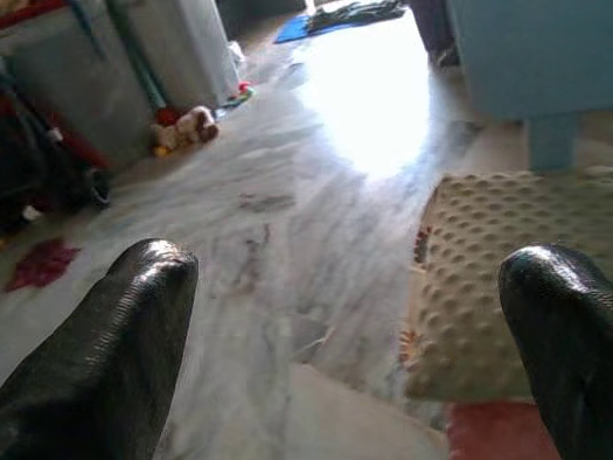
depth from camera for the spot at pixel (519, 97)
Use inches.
18.4 in.
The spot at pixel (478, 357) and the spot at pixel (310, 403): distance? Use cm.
55.0 cm.
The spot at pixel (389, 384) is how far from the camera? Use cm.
81.4 cm.
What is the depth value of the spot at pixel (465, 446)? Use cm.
34.7 cm.
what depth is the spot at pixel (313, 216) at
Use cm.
123.2 cm.
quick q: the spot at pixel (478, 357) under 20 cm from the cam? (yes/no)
No.
